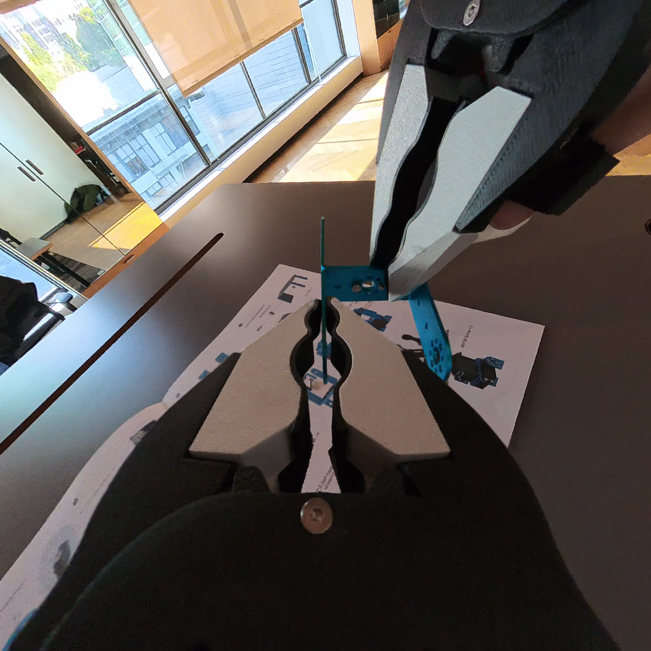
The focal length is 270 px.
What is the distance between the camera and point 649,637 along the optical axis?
0.117 m

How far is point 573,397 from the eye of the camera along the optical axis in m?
0.175

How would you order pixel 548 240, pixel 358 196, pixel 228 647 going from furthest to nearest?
pixel 358 196 > pixel 548 240 > pixel 228 647

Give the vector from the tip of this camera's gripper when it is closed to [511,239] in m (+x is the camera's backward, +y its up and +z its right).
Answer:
(-0.112, 0.069, 0.181)

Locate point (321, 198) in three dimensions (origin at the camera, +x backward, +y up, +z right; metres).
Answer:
(-0.431, 0.201, -0.006)

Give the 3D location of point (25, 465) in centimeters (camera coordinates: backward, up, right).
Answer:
(-28.9, -14.8, -31.8)

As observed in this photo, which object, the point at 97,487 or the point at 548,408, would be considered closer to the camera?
the point at 548,408

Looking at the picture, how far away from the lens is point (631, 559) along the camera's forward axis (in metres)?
0.130

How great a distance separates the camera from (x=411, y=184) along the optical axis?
13.1 cm

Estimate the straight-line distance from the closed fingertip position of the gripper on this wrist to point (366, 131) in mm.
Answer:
4128

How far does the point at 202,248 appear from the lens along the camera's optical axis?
45.9 centimetres

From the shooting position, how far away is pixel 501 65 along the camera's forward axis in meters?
0.082

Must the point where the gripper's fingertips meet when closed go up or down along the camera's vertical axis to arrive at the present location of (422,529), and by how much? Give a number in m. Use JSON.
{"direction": "down", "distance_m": 0.050}

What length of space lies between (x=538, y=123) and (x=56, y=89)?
147.64 inches

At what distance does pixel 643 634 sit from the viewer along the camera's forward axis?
0.385ft

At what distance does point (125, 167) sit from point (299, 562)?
3870mm

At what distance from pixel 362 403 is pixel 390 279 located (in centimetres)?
8.8

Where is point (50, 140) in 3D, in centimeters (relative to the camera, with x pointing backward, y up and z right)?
(-194.8, 131.6, -196.4)

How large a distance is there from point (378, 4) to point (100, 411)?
6629 millimetres

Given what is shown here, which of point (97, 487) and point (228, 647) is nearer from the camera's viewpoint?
point (228, 647)

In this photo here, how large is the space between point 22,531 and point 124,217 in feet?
9.378

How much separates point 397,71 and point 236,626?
0.178 m

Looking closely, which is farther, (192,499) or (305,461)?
(305,461)

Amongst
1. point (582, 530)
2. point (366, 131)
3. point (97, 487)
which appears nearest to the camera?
point (582, 530)

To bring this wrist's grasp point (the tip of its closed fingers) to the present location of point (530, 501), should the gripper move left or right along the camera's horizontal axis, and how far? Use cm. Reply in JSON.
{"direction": "right", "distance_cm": 4.2}

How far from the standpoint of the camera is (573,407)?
0.172 meters

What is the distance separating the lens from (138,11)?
95.97 inches
